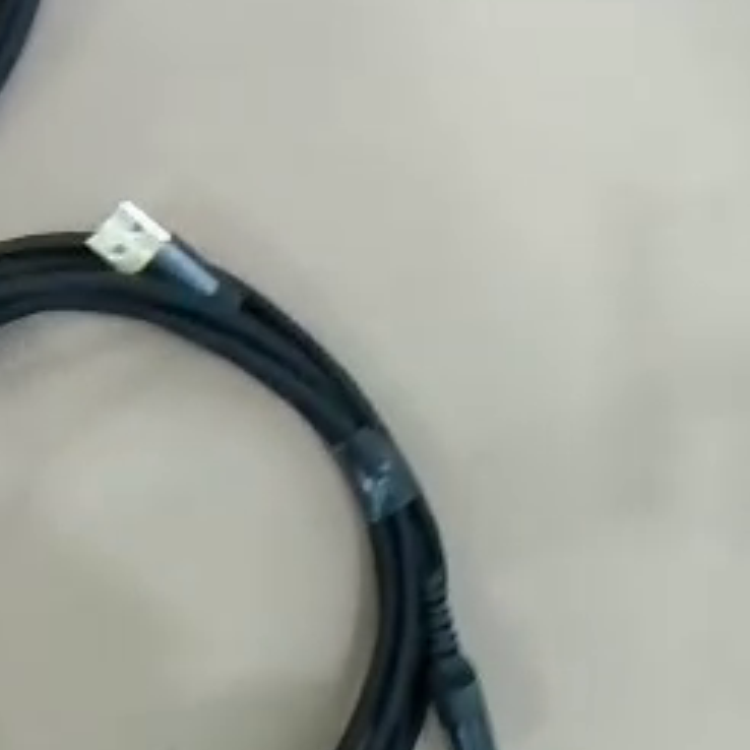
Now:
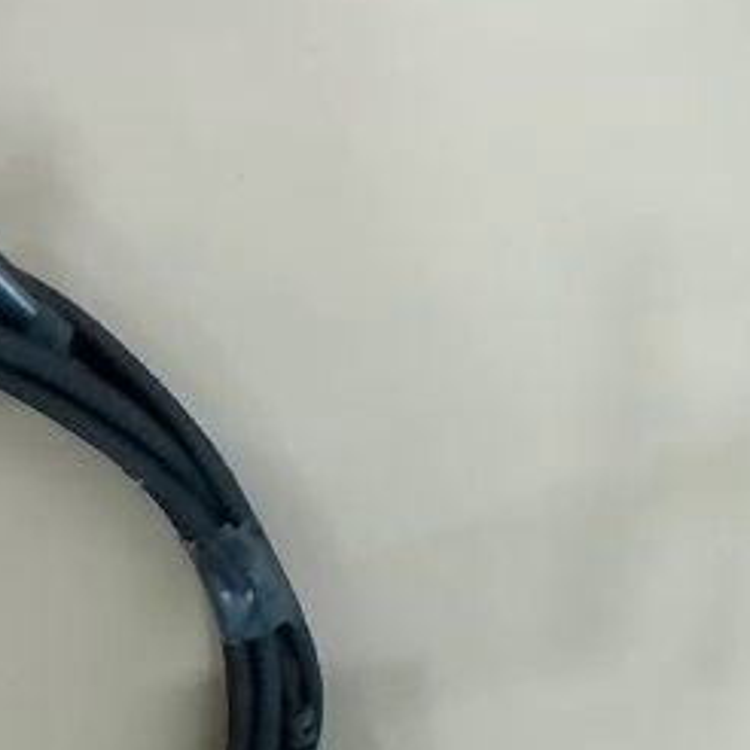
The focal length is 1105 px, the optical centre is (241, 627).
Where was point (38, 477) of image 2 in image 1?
[220, 413]
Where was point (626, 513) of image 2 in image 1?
[659, 413]
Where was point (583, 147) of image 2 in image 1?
[585, 141]
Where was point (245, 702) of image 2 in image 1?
[391, 569]
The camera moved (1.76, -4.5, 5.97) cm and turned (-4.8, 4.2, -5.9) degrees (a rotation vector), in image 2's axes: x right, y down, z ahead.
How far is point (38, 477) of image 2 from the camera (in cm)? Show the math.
In image 1: (220, 413)
Lens distortion: small
With the camera's turn undone = (220, 413) rotated by (4.8, -4.2, 5.9) degrees = (165, 309)
Disparity in y = 309 − 477 = -168 px
Pixels from centre = 309 − 627 = -318 px
Depth = (focal length × move down − pixels from centre × move ahead) ÷ disparity = (1105 × (-4.5) − (-318) × 5.97) ÷ (-168) = (-4972.5 − (-1898.46)) ÷ (-168) = -3074.04 ÷ (-168) = 18.3 cm
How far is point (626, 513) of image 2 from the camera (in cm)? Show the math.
In image 1: (659, 413)
Lens distortion: too large to triangulate
Depth by eye ≈ 21.3 cm
